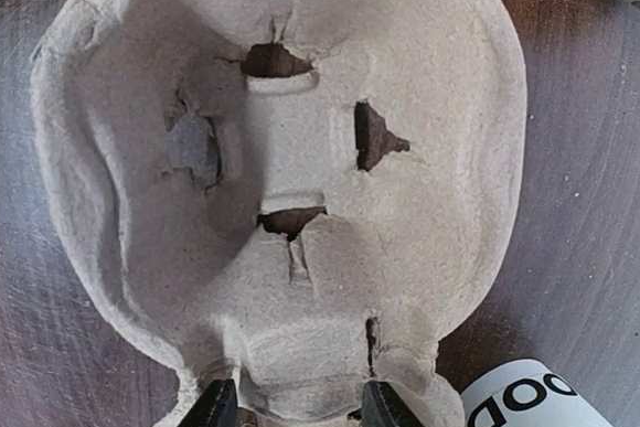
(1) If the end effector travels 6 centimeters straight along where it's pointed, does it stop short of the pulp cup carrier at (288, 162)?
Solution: No.
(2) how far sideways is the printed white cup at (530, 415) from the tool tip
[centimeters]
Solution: Right 9.1 centimeters.
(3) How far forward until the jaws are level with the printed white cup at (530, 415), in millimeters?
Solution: 5 millimeters.
